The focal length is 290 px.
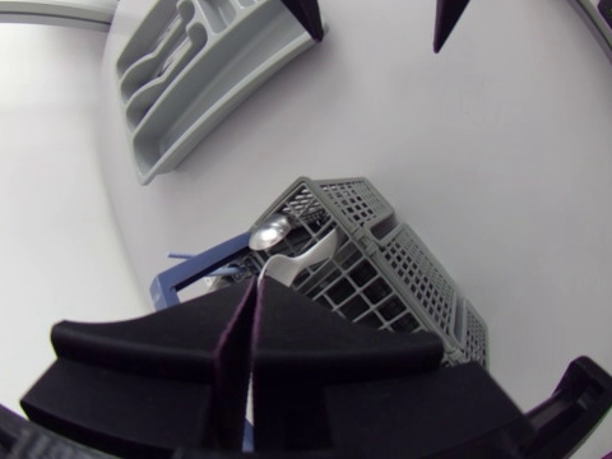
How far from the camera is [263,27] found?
0.948 ft

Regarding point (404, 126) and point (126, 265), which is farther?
point (126, 265)

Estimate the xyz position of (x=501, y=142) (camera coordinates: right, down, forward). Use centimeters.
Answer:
(18.0, -7.3, 20.9)

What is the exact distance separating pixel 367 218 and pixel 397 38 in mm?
185

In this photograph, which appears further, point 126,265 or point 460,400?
point 126,265

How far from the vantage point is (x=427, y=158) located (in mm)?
249

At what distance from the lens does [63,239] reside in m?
0.482

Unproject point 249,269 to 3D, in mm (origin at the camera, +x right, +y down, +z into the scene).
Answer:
(-42, 31, 214)

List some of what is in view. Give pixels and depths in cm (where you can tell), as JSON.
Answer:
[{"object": "silver spoon", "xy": [269, 235], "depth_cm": 18.1}, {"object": "white utensil", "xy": [292, 265]}, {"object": "grey drawer organizer", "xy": [190, 77], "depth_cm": 32.5}, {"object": "grey cutlery basket", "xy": [394, 255]}]

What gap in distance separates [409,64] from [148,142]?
40.7cm

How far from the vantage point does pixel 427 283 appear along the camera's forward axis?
204 millimetres

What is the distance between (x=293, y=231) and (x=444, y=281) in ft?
0.483

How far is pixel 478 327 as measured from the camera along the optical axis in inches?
8.84

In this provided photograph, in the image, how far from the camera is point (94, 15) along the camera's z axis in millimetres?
467

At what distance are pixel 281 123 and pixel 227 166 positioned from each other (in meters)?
0.102

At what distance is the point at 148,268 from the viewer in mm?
545

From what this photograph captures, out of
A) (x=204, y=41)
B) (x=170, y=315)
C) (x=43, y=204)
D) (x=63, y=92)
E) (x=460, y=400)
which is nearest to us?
(x=460, y=400)

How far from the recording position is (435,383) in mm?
41
